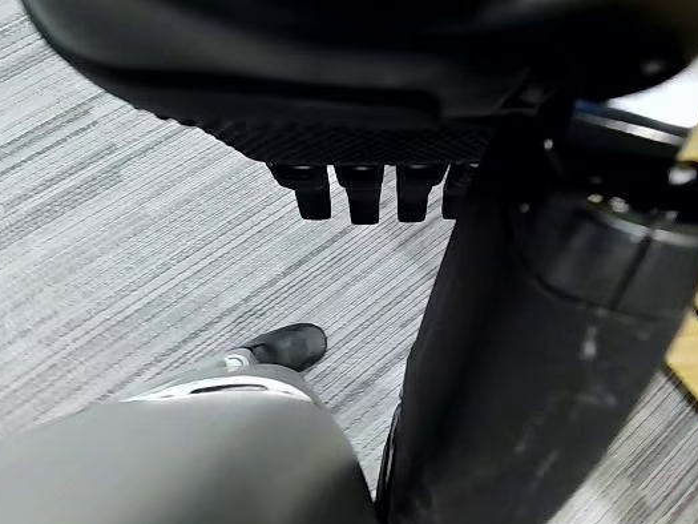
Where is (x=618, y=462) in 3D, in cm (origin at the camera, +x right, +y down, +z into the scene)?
(40.3, 30.0, 55.6)

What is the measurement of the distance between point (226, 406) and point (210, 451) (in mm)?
17

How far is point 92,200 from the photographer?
0.651 metres

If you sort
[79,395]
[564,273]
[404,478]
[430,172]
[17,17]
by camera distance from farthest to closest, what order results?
[17,17] > [79,395] > [430,172] > [404,478] > [564,273]

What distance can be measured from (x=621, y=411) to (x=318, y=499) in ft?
0.280

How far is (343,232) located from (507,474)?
590 mm

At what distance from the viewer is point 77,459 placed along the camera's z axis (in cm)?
10.8

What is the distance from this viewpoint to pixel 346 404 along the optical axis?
1.867ft

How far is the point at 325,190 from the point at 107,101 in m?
0.703

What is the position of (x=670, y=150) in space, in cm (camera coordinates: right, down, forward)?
(3.9, -1.3, 4.5)

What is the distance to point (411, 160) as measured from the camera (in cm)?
8.9

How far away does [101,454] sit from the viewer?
108 millimetres

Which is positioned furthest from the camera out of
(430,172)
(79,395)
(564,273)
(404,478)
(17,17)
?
(17,17)

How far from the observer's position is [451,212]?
0.141 m

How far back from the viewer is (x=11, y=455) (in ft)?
0.381

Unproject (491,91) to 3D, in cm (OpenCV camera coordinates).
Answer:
(1.8, -2.2, 5.1)

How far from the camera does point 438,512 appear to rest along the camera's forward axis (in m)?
0.072

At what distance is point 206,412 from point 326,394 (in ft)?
1.559

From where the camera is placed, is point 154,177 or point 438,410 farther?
point 154,177

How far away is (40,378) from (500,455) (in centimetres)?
68.8

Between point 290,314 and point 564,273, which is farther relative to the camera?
point 290,314

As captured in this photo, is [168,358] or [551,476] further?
[168,358]

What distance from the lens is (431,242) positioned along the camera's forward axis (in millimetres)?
640
